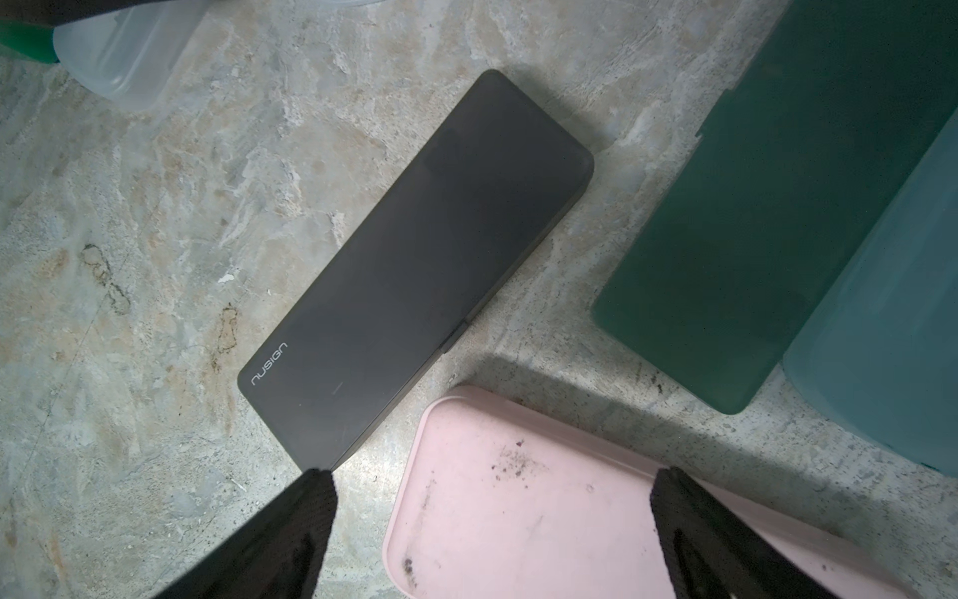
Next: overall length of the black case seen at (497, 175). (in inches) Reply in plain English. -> About 7.6 inches.
